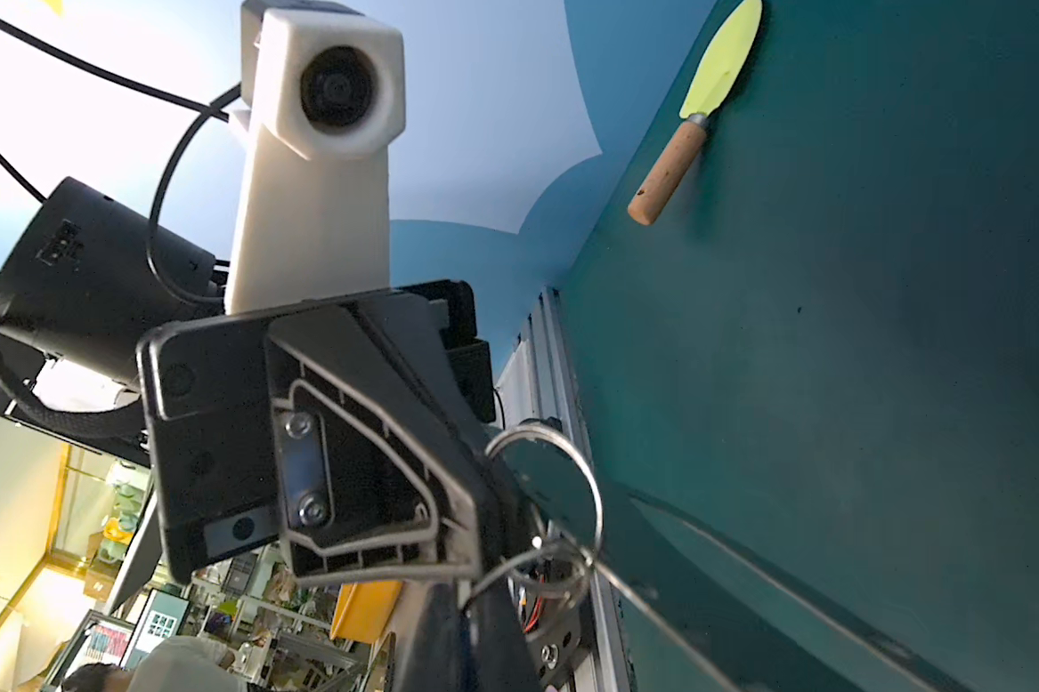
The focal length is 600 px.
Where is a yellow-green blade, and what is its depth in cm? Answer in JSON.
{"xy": [731, 46], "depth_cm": 47.4}
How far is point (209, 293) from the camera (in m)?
0.215
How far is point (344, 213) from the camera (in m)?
0.165
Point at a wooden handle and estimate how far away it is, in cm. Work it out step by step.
Pixel: (689, 139)
Opposite edges: (637, 220), (703, 116)
Size in pixels = √((703 - 637)² + (220 - 116)²) = 123 px
Actual size ≈ 9.3 cm
Distance = focal length × actual size / size in pixels = 600 × 9.3 / 123 = 45.4 cm
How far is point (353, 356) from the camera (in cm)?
13.8
